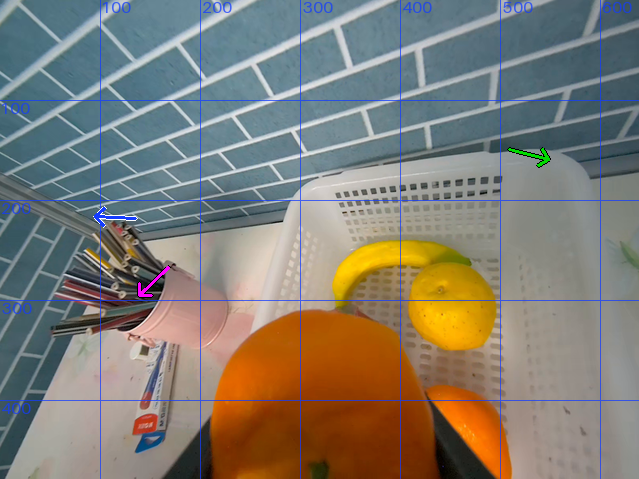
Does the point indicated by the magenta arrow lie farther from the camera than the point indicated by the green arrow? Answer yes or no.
Yes.
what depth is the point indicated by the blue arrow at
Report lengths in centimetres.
Approx. 64.1 cm.
